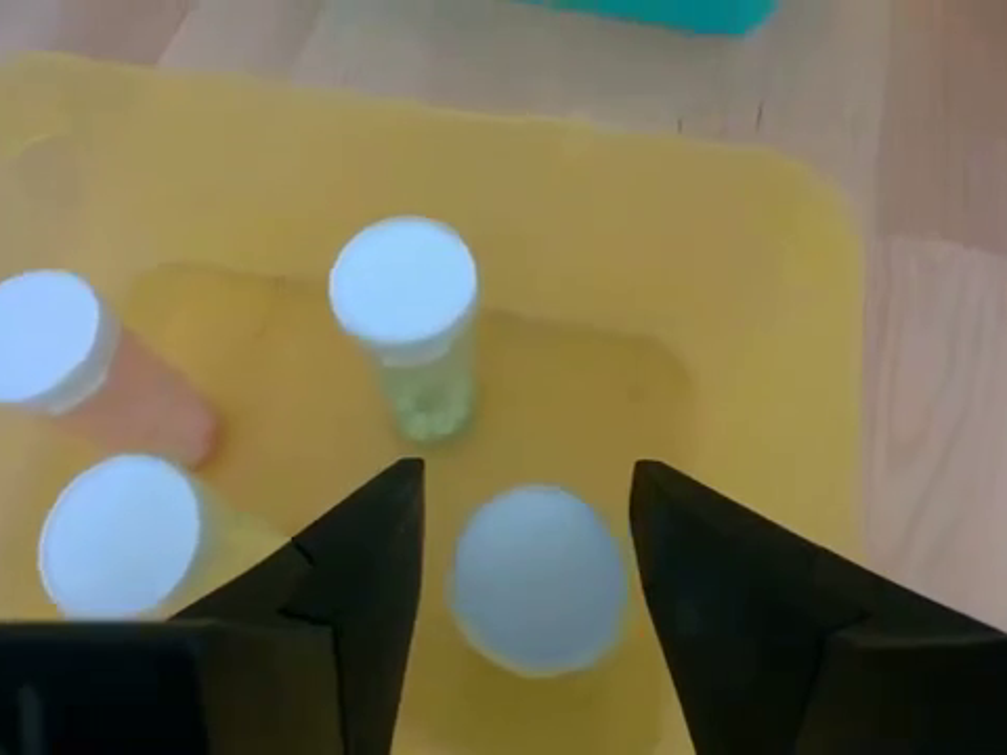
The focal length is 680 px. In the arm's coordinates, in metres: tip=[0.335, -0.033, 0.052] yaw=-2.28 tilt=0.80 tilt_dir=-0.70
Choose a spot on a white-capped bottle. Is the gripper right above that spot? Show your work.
White-capped bottle: pixel (536, 579)
Going straight down, the gripper lands at: (527, 504)
Offset right in the image ≈ 0.000 m
Offset up in the image ≈ -0.013 m
Image right, in the arm's axes = (cos(yaw), sin(yaw)) = (cos(-2.28), sin(-2.28)) = (-0.651, -0.759)
Image up, in the arm's axes = (-sin(yaw), cos(yaw)) = (0.759, -0.651)
Move = offset right × image right + offset up × image up = 0.000 × (-0.651, -0.759) + (-0.013) × (0.759, -0.651) = (-0.010, 0.008) m
Goal = tip + move = (0.335, -0.033) + (-0.010, 0.008) = (0.325, -0.025) m
Length of the move = √((-0.010)² + 0.008²) = 0.013 m
Lined up (within 0.02 m)? 0.013 < 0.02, so yes
